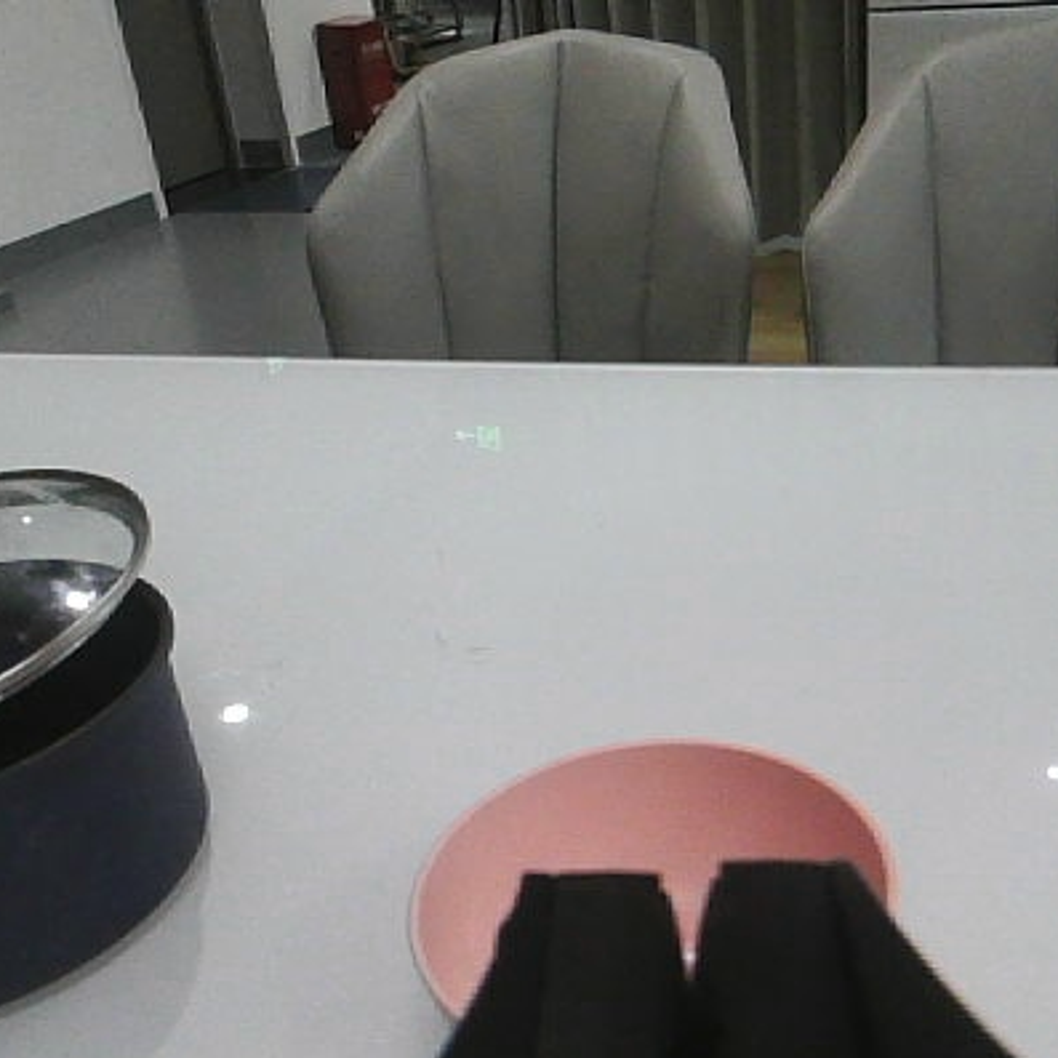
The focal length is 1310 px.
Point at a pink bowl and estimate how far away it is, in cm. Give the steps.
Location: (675, 811)
Opposite edges: (410, 909), (857, 806)
Size in the image = sqrt((857 - 410)^2 + (909 - 806)^2) = 459 px
Actual size: about 13.7 cm
Distance = focal length * actual size / size in the image = 1310 * 13.7 / 459 = 39.1 cm
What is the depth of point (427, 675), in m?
0.59
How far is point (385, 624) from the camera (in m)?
0.64
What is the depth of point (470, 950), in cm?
37.7
